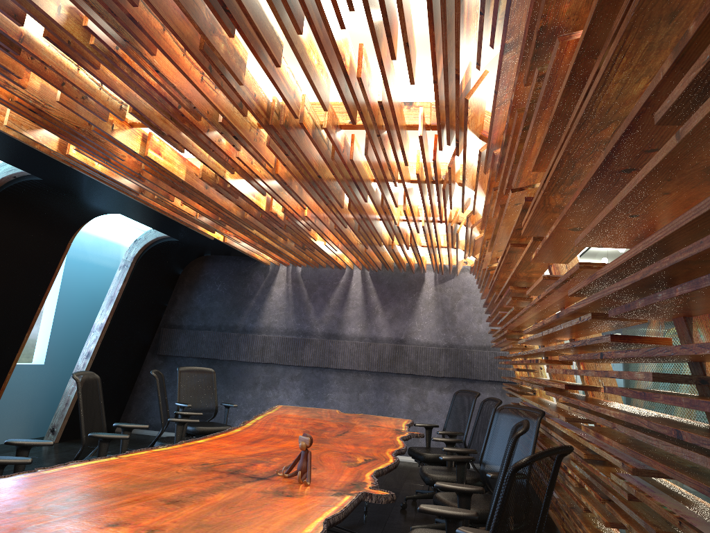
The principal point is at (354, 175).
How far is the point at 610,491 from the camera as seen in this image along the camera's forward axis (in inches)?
112

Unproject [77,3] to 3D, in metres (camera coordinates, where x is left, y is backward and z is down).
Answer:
(1.24, -2.72, -0.77)

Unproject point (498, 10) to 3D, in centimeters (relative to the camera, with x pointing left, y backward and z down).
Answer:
(-56, -236, -64)

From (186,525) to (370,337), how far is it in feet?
25.8

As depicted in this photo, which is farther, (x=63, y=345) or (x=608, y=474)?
(x=63, y=345)

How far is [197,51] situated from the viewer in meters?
3.16

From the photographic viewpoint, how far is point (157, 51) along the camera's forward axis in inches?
130

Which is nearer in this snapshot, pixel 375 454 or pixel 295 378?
pixel 375 454

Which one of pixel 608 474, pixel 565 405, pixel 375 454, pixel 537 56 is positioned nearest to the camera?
pixel 537 56

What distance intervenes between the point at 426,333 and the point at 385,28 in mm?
7989

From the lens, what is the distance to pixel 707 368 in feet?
6.04

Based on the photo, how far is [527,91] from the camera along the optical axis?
2.80 meters

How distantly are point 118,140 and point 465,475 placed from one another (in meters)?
3.92

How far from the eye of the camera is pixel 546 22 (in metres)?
2.09

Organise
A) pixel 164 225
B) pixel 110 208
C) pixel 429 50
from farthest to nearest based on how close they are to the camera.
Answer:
pixel 164 225, pixel 110 208, pixel 429 50

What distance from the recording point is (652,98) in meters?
1.32

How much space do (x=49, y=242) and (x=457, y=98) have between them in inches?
240

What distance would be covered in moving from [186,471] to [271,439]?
5.11 feet

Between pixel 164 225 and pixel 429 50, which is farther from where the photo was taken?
pixel 164 225

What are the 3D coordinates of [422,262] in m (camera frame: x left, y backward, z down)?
(-1.01, -9.09, 1.31)

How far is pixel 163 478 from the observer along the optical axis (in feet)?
10.4

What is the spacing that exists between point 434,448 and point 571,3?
6021mm

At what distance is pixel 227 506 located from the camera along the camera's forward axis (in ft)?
8.89
